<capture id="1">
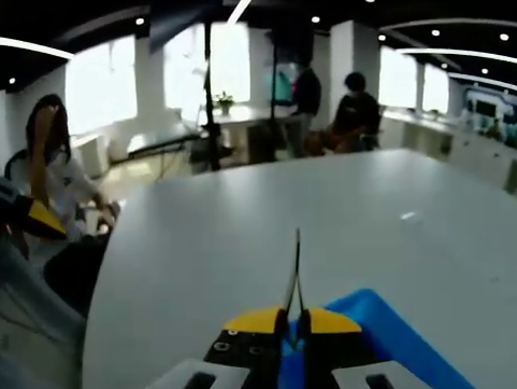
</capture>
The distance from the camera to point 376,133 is 2.03 metres.
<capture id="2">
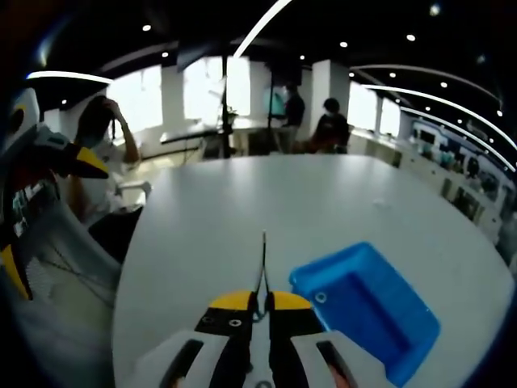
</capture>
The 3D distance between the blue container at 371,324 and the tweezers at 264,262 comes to 0.18 metres.
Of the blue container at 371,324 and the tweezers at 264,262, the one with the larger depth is the tweezers.
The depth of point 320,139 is 1.98 metres.
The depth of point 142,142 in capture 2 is 3.35 metres.
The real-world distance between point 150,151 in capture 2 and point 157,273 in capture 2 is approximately 4.53 metres.
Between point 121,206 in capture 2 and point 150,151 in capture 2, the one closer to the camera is point 121,206 in capture 2.
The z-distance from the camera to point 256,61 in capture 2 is 3.19 metres.
